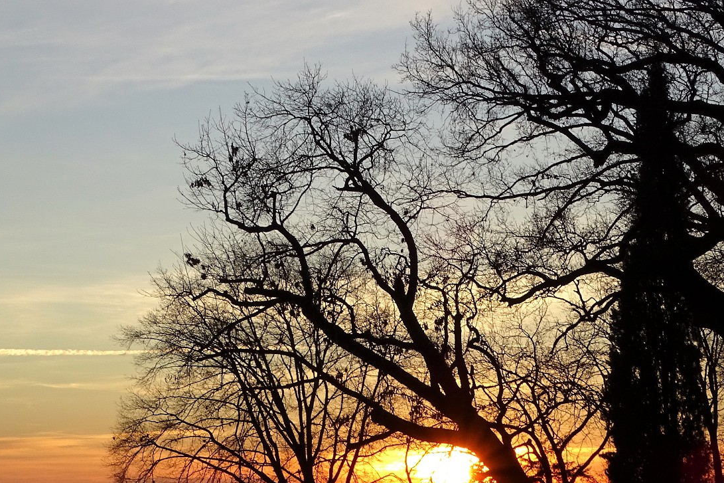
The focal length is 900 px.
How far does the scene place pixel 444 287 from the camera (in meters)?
18.5

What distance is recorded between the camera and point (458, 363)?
17.6 m

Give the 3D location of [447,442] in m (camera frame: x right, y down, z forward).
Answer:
(1.56, 3.66, 16.51)

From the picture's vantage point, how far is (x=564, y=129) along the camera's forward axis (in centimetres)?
1671

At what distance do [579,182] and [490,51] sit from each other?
2.97 m

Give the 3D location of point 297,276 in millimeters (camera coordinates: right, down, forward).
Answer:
(-1330, 726, 18669)

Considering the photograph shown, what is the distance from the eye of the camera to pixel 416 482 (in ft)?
78.1

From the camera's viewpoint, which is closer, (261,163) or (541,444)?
(261,163)

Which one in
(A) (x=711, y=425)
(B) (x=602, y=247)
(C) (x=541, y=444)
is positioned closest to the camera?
(B) (x=602, y=247)

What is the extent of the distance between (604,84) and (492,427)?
6.79 metres

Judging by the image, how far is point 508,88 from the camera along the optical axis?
1689cm

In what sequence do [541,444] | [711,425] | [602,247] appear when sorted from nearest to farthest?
[602,247], [541,444], [711,425]

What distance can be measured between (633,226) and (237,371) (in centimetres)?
1191

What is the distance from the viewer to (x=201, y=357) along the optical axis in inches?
695

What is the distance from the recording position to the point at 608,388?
85.2 feet

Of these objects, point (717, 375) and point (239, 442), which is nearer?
point (239, 442)

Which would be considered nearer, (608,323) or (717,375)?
(608,323)

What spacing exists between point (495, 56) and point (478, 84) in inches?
24.4

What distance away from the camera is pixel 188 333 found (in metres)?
21.0

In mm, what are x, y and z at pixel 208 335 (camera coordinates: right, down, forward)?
(-3293, 2024, 19414)

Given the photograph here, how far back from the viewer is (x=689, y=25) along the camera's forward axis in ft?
53.6

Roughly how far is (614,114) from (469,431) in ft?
20.7

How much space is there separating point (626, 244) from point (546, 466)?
963 centimetres
